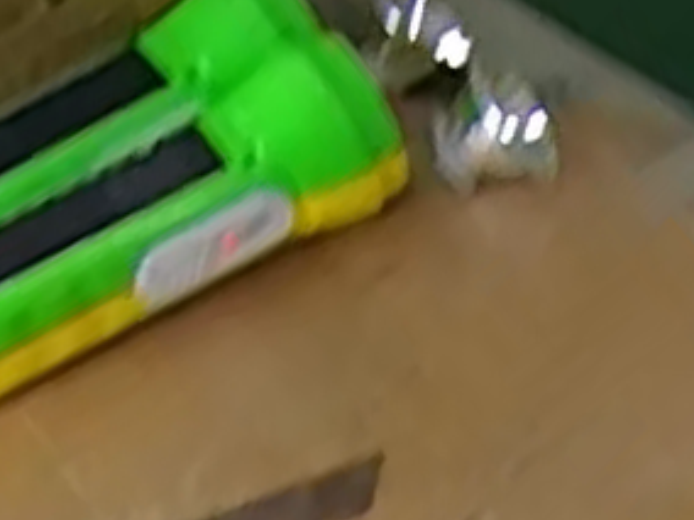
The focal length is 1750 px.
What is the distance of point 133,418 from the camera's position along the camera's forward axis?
20.08 inches

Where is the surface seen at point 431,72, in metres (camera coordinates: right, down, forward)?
(0.028, -0.064, 0.595)

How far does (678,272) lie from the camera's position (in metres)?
0.508

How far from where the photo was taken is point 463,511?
461 millimetres

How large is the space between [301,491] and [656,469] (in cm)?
9.5

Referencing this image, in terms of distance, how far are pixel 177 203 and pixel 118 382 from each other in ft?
0.180

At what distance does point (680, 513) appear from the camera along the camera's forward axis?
1.473ft

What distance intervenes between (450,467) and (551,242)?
90 millimetres

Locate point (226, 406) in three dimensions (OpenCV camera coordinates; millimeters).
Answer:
(-33, 41, 505)

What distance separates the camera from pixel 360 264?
531 millimetres

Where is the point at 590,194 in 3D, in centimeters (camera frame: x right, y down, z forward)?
(7.5, -2.0, 53.9)

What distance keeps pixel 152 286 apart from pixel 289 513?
0.275 feet

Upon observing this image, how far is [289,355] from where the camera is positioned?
20.13 inches

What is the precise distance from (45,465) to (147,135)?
104 mm

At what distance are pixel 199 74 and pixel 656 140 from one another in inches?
5.67

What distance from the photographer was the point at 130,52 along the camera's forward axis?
575mm

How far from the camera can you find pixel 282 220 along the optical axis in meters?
0.524

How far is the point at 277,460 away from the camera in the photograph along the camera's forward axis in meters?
0.484
